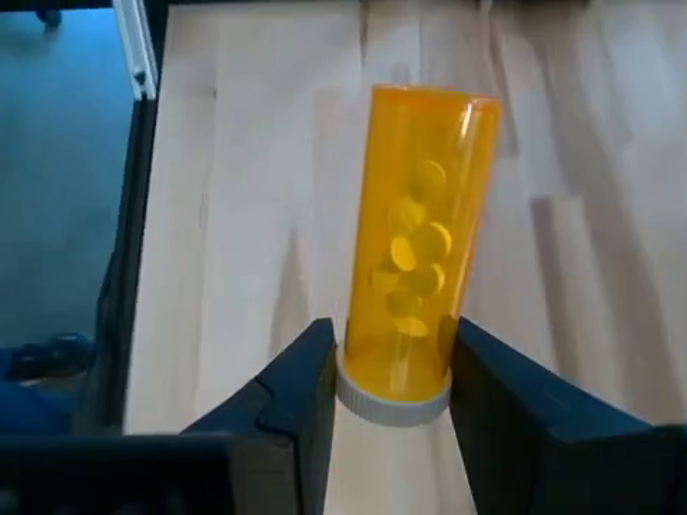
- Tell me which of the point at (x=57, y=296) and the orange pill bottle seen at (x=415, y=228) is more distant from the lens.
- The point at (x=57, y=296)
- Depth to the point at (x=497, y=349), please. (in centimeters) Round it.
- 9 cm
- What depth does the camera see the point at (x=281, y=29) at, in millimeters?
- 437 mm
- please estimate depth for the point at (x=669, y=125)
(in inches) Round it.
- 16 in
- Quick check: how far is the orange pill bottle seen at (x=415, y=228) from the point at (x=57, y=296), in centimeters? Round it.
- 135 cm
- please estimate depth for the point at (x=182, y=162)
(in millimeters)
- 393 mm
